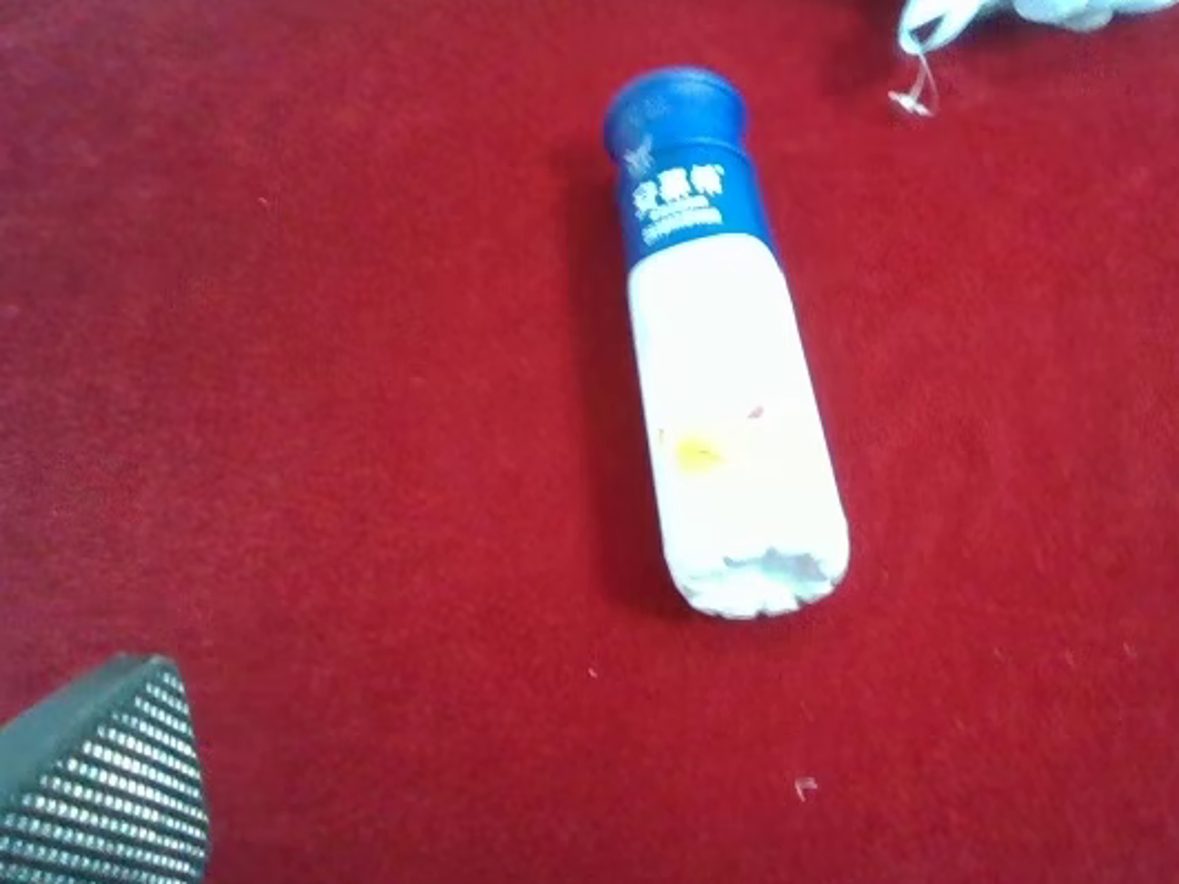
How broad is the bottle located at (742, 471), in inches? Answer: 1.8 inches.
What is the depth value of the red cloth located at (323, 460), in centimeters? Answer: 40.9 centimeters.
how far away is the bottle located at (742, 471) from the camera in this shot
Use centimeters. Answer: 35.8 centimeters.
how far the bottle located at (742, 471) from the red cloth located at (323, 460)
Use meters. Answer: 0.136 meters.
